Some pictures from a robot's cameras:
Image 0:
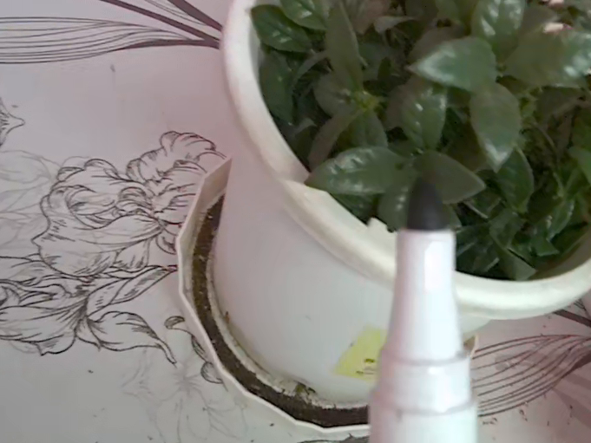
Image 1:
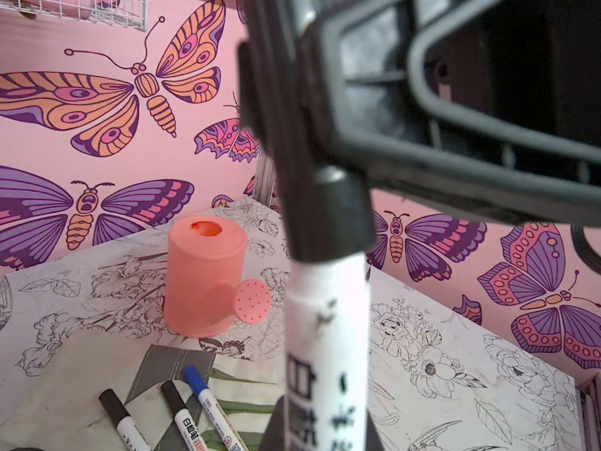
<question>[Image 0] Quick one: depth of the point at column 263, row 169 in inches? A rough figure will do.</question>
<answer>~7 in</answer>
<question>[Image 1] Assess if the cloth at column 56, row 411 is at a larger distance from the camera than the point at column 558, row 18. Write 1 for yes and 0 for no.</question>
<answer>1</answer>
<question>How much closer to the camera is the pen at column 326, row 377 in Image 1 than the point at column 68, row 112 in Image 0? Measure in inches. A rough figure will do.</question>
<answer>11 in</answer>
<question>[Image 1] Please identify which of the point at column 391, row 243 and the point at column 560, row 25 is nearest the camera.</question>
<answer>the point at column 560, row 25</answer>
